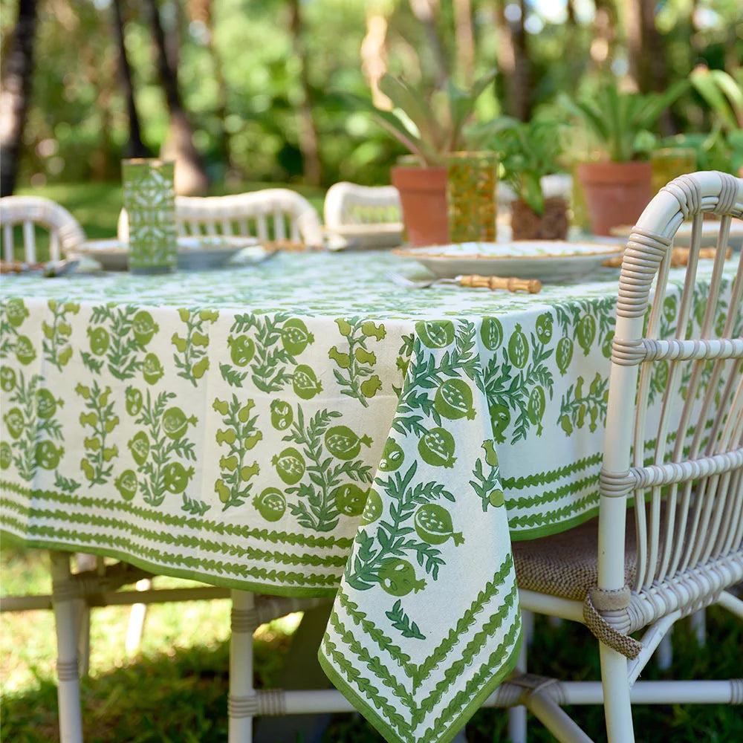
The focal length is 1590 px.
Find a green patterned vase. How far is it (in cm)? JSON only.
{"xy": [150, 215], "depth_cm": 222.8}
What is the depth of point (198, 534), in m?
1.793
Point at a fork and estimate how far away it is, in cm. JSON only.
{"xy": [471, 281], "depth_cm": 197.2}
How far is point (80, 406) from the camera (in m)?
1.889
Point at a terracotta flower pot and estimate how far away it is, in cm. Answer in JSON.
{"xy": [423, 203], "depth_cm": 249.9}
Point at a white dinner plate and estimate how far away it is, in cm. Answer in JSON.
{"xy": [514, 258], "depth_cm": 200.5}
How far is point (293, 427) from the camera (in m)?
1.734
